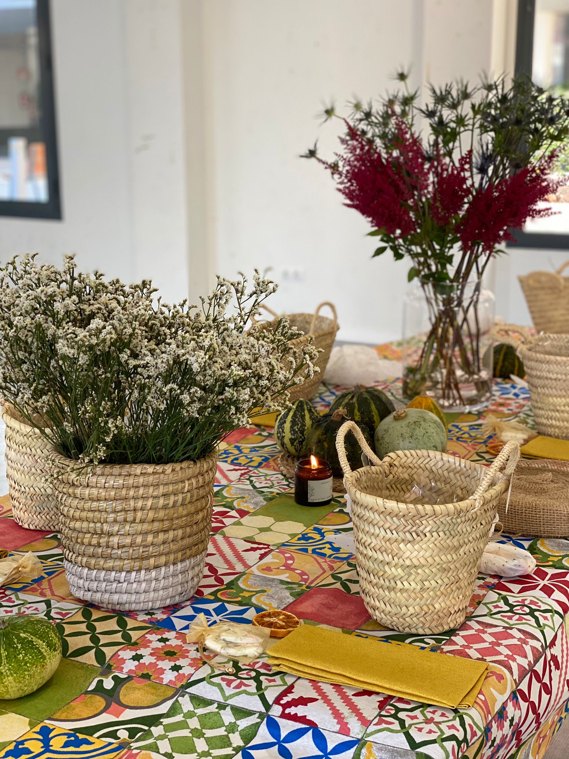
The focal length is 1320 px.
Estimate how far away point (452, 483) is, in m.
1.64
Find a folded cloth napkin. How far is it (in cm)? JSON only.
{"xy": [378, 666], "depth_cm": 144.6}
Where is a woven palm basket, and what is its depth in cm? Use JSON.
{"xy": [421, 532], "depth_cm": 148.8}
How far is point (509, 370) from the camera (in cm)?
247.2
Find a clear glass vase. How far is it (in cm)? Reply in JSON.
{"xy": [448, 344], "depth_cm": 224.0}
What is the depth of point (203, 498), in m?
1.59
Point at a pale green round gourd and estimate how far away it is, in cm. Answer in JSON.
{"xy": [410, 432], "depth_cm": 184.8}
